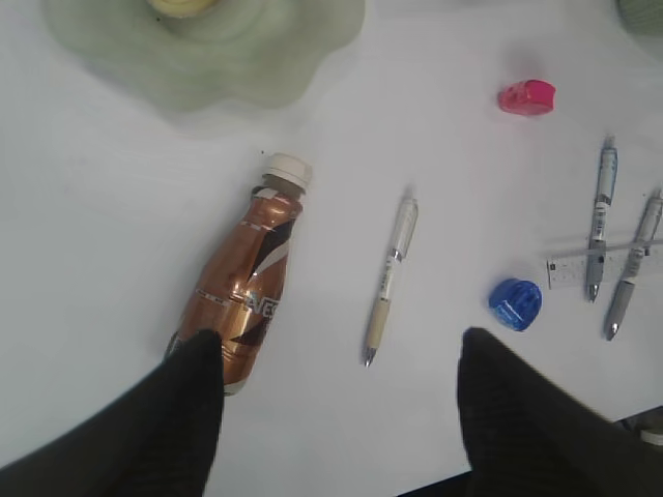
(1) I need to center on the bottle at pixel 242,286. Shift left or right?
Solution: Left.
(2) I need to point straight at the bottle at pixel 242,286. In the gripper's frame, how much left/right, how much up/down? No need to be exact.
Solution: Left by 2 inches, down by 3 inches.
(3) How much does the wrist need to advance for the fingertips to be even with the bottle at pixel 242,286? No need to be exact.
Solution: About 8 inches.
